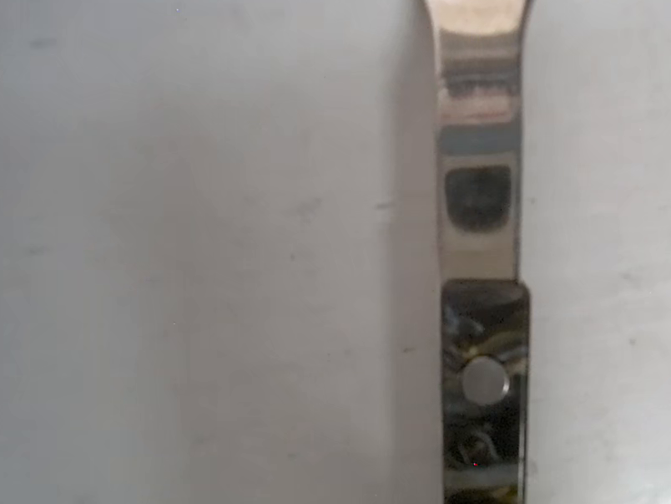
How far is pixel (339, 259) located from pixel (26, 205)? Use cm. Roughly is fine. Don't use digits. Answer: Four centimetres
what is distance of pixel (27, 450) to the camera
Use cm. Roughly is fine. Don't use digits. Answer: Ten centimetres
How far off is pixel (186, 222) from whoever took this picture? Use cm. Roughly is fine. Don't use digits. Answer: Nine centimetres
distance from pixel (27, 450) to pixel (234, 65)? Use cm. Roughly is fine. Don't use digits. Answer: Six centimetres
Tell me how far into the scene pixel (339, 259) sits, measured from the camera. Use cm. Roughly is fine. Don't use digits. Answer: Nine centimetres
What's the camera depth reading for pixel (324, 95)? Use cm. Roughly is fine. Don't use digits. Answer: Eight centimetres
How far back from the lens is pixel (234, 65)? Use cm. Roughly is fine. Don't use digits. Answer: Nine centimetres
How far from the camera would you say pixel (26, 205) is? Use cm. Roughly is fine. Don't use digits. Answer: Nine centimetres
